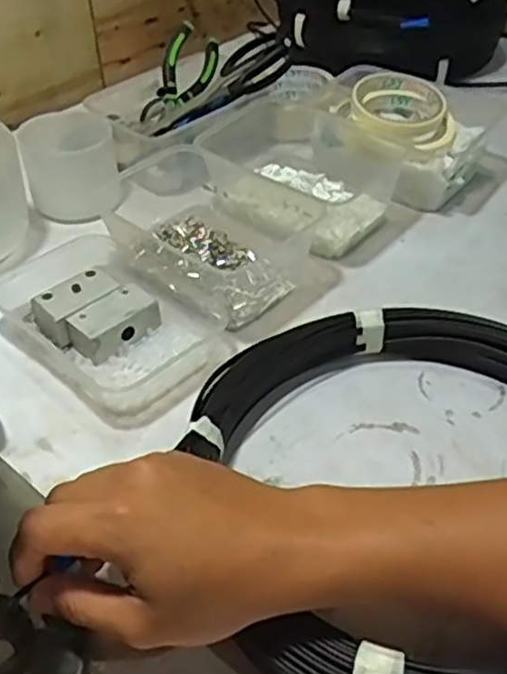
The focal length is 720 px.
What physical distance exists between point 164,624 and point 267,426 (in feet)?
0.62

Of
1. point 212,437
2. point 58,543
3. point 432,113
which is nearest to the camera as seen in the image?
point 58,543

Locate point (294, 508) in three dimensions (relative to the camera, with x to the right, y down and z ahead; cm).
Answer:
(1.9, 8.1, 33.7)

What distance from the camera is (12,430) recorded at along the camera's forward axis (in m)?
0.50

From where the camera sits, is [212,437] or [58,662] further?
[212,437]

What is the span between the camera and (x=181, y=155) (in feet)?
2.12

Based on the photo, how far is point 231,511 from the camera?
326 mm

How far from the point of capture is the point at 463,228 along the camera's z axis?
2.187 feet

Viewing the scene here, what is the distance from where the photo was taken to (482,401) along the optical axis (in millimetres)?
500

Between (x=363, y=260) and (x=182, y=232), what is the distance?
0.17m

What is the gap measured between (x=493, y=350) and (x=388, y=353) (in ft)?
0.24

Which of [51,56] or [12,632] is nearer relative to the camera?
[12,632]

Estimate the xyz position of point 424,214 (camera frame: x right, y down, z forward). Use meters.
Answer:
(0.160, -0.114, 0.675)

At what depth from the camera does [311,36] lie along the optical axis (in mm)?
855

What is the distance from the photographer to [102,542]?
30.6cm

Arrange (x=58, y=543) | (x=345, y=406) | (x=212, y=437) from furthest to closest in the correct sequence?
(x=345, y=406) > (x=212, y=437) > (x=58, y=543)

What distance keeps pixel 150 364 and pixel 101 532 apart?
0.773 ft

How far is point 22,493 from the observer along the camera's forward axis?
17.23 inches

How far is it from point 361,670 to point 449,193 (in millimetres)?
473

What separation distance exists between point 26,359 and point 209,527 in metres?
0.29

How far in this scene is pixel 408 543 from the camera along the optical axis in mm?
313

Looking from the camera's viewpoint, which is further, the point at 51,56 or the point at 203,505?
the point at 51,56

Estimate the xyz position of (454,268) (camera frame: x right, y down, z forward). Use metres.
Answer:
(0.172, -0.058, 0.617)
